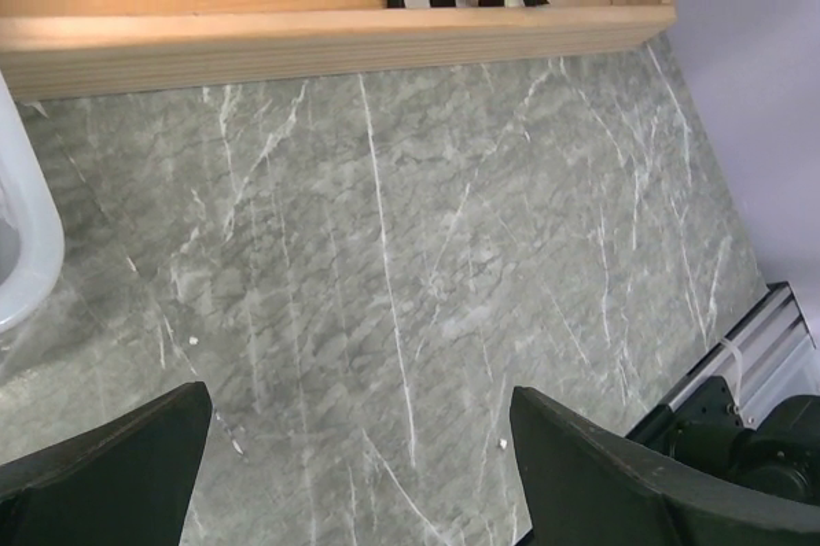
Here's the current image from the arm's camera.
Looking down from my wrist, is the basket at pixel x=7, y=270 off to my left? Yep.
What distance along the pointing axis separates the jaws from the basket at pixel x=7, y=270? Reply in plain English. In the pointing direction, the distance still to close between the jaws and the basket at pixel x=7, y=270 is 6.7 centimeters.
